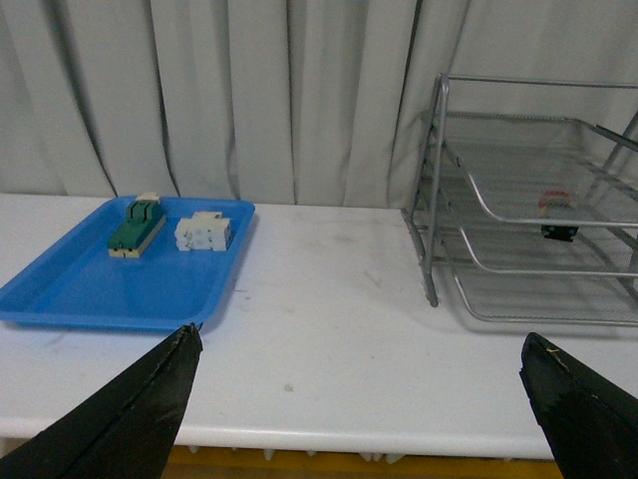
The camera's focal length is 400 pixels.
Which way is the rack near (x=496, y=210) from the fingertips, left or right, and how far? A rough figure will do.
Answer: 7 in to the right.
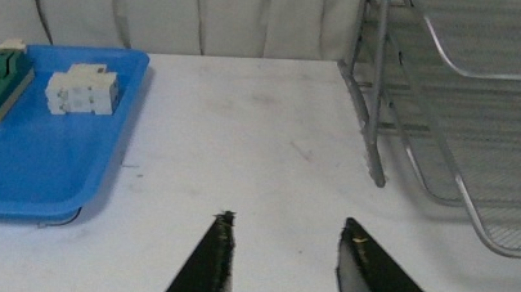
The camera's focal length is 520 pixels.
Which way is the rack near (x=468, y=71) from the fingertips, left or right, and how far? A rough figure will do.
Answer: 7 in to the right.
